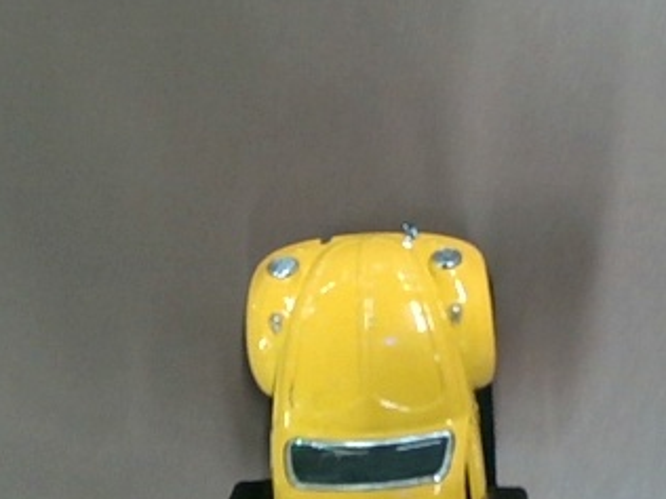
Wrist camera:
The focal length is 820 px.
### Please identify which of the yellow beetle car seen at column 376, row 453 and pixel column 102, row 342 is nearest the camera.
The yellow beetle car seen at column 376, row 453, by the look of it.

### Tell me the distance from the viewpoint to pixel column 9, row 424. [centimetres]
That's 18.5cm.

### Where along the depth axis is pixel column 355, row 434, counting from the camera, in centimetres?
14.4cm from the camera.

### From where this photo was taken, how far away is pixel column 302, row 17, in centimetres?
The camera is 16.6cm from pixel column 302, row 17.

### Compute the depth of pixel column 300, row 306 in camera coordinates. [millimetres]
Looks like 152mm.

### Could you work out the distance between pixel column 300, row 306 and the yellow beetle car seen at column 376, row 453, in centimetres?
Straight line: 3.0cm.

